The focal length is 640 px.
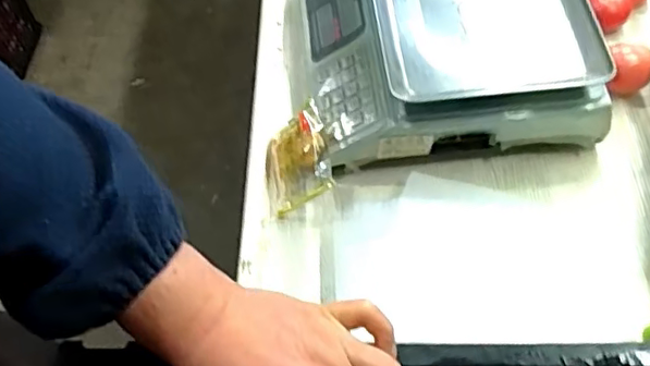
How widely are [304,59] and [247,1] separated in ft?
3.58

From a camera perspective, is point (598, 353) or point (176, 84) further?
point (176, 84)

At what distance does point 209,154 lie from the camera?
1.81 metres

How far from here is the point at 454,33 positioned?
2.334 feet

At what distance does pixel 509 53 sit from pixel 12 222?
0.55 meters

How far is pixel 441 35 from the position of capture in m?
0.71

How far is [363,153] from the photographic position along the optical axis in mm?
722

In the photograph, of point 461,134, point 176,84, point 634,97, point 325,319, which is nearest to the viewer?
point 325,319

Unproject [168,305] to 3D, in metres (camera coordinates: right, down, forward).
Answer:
(-0.086, 0.067, 0.353)

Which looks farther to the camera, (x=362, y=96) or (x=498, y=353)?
(x=362, y=96)

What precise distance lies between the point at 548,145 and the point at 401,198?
0.632 ft

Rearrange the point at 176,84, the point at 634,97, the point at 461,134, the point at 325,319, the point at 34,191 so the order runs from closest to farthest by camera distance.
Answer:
the point at 34,191 < the point at 325,319 < the point at 461,134 < the point at 634,97 < the point at 176,84

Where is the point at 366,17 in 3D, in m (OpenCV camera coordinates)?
(0.051, -0.202, 0.786)

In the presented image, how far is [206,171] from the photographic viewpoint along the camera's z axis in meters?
1.79

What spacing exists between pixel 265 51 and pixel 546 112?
1.225 ft

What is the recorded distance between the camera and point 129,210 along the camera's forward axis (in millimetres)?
331

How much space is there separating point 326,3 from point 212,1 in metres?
1.20

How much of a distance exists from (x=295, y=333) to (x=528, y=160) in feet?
1.61

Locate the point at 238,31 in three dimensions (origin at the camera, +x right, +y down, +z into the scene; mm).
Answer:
(-247, -436, 1844)

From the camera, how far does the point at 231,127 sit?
182.3 cm

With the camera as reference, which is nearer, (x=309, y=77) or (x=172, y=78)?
(x=309, y=77)

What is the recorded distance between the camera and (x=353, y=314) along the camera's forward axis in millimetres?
380

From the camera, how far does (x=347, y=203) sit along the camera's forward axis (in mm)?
752
